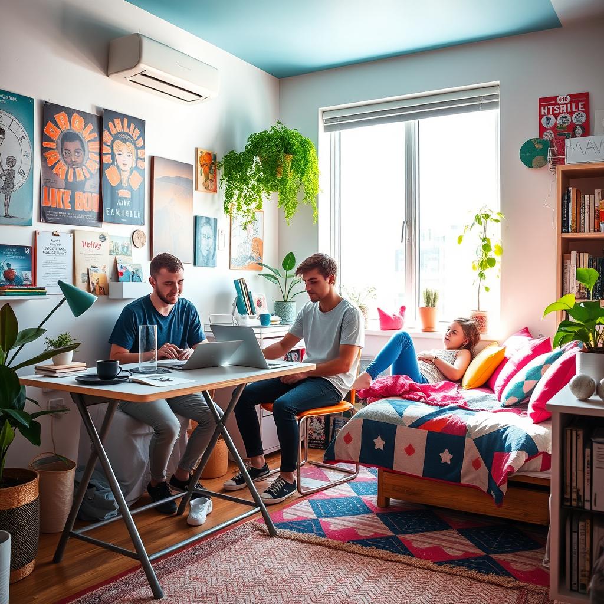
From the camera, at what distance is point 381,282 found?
463cm

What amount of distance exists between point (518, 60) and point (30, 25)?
281cm

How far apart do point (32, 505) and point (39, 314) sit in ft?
3.23

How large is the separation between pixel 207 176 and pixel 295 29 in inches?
41.4

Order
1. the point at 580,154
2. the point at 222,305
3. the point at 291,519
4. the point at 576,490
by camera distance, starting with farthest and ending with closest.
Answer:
1. the point at 222,305
2. the point at 580,154
3. the point at 291,519
4. the point at 576,490

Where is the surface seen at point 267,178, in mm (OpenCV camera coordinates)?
(-226, -810, 4102)

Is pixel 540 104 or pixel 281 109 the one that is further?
pixel 281 109

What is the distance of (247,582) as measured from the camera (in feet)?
7.29

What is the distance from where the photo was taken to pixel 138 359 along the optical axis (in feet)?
9.82

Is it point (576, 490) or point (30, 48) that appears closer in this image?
point (576, 490)

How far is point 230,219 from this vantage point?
14.0ft

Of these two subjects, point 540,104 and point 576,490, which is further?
point 540,104

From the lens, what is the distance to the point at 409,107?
172 inches

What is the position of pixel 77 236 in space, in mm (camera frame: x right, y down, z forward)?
(-1134, -329, 3164)

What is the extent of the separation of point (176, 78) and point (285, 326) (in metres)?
1.63

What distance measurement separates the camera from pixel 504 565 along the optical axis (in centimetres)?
234

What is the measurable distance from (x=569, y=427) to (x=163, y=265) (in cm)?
195

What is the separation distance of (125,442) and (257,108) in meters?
2.65

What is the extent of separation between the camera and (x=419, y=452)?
2.78 metres

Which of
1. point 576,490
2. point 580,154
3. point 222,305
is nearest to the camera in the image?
point 576,490

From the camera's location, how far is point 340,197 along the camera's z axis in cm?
482

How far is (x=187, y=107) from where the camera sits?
3.87m

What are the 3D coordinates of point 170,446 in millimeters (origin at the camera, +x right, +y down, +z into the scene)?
(-620, 679, 2945)
